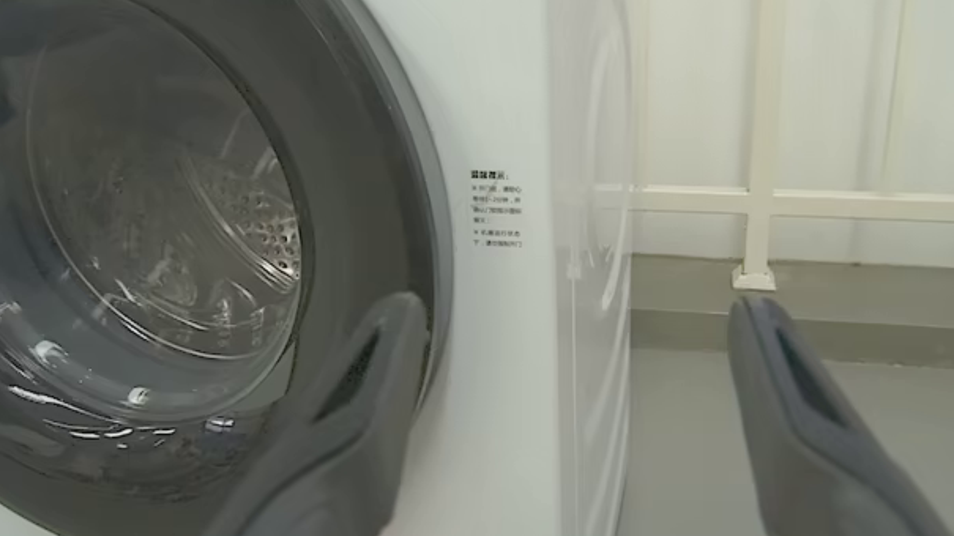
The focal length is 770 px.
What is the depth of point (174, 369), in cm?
59.0
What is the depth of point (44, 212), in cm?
58.6
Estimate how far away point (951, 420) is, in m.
1.12
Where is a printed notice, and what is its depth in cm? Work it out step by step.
Pixel: (492, 191)
Opposite edges: (495, 171), (495, 248)
Apparent size = 248 - 171 = 77 px
True size ≈ 4.6 cm
Distance from the camera = focal length * true size / apparent size = 770 * 4.6 / 77 = 46.0 cm
